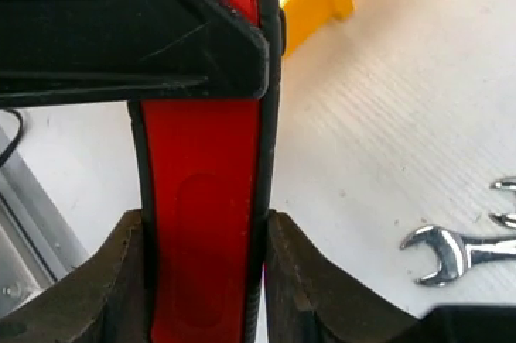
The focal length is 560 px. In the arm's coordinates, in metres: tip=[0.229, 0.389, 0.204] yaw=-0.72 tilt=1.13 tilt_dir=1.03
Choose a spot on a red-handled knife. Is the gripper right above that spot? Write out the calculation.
Red-handled knife: at (202, 220)
Where the gripper would land: (204, 226)
Offset right in the image ≈ 0.007 m
Offset up in the image ≈ 0.000 m
Image right, in the arm's axes = (cos(yaw), sin(yaw)) = (cos(-0.72), sin(-0.72)) = (0.752, -0.659)
Image up, in the arm's axes = (-sin(yaw), cos(yaw)) = (0.659, 0.752)
Move = offset right × image right + offset up × image up = 0.007 × (0.752, -0.659) + 0.000 × (0.659, 0.752) = (0.005, -0.005) m
Goal = tip + move = (0.229, 0.389) + (0.005, -0.005) = (0.234, 0.384) m
Distance to move = √(0.005² + (-0.005)²) = 0.007 m
Lined up (within 0.02 m)? 0.007 < 0.02, so yes
